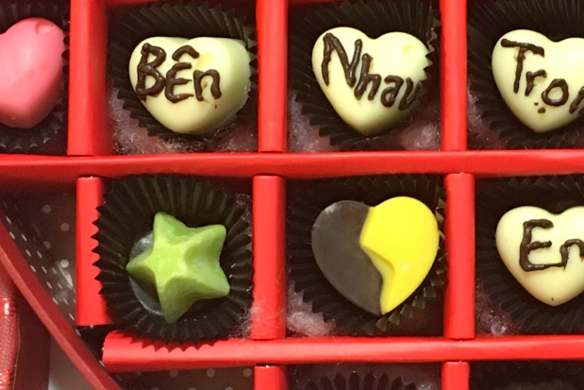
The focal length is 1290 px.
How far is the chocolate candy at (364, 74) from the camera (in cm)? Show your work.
Endpoints: (312, 62), (431, 63)
Physical span ≈ 2.7 cm
Apparent span = √((431 - 312)² + (63 - 62)²) = 119 px
Depth = focal length × physical span / apparent span = 1290 × 2.7 / 119 = 29.3 cm
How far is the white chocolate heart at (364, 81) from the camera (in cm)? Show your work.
Endpoints: (312, 62), (431, 62)
Physical span ≈ 2.7 cm
Apparent span = 431 - 312 = 119 px
Depth = focal length × physical span / apparent span = 1290 × 2.7 / 119 = 29.3 cm
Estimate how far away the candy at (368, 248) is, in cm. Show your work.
Endpoints: (311, 243), (439, 243)
Physical span ≈ 2.9 cm
Apparent span = 439 - 311 = 128 px
Depth = focal length × physical span / apparent span = 1290 × 2.9 / 128 = 29.2 cm
